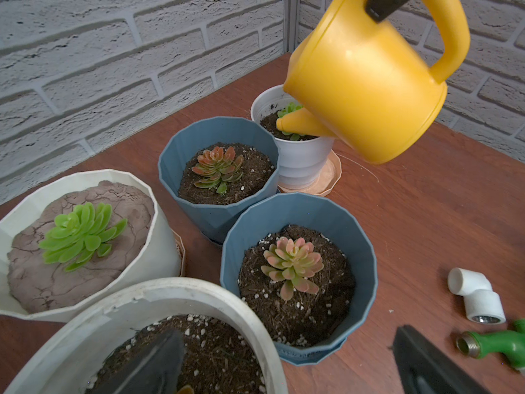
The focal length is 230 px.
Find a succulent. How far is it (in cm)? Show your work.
Position in the image: (296, 264)
Edge pixels: (276, 281), (316, 252)
Size in the image = √((316 - 276)² + (281 - 252)²) = 49 px
Physical size ≈ 4.8 cm
Depth = focal length · physical size / size in the image = 230 · 4.8 / 49 = 22.5 cm
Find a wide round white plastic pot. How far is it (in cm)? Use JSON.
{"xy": [158, 262], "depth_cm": 22.0}
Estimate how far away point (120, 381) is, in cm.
6.6
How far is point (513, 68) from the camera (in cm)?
44.0
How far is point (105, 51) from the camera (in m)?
0.384
